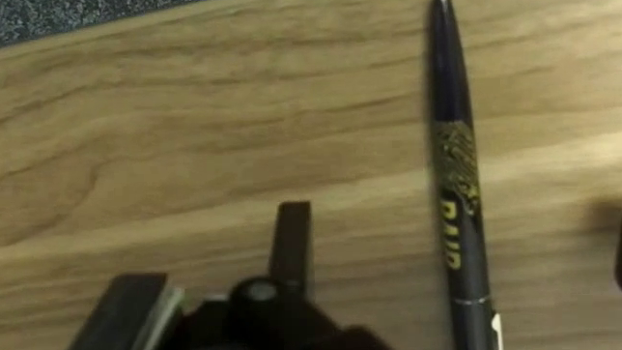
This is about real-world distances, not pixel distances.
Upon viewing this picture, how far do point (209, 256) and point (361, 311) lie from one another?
4.2 cm

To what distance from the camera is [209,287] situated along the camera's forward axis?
0.188 m

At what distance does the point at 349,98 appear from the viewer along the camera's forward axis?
0.166m

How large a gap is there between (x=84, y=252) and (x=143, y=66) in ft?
0.176

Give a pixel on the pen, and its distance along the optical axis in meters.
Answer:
(461, 183), 0.162 meters

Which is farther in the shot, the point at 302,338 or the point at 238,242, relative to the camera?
the point at 238,242

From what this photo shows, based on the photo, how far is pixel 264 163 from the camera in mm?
175

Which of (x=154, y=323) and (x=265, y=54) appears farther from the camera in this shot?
(x=265, y=54)

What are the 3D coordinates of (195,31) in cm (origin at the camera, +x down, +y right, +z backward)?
(-3.4, -2.7, -17.0)

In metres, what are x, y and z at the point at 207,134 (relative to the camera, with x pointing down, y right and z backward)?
(-0.010, -0.025, -0.175)

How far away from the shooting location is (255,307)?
116 millimetres

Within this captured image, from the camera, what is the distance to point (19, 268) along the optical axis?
19.6 cm

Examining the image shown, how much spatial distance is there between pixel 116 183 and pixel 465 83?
91mm

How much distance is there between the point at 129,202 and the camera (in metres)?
0.184

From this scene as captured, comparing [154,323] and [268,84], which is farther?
[268,84]

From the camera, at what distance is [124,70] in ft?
0.572

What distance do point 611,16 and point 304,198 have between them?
0.082 m

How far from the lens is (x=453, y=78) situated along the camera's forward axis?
0.515ft
